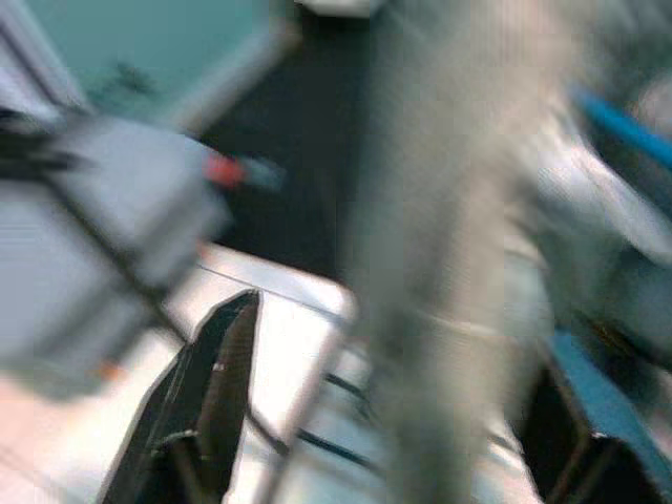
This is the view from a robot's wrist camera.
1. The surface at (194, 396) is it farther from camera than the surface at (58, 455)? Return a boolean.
false
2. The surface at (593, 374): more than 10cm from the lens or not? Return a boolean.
false
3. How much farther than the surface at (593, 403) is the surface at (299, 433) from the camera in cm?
~74.0cm
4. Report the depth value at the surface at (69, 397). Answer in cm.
~89.8cm
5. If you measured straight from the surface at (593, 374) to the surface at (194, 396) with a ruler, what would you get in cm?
~7.0cm
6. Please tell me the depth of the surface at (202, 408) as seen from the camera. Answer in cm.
~7.1cm
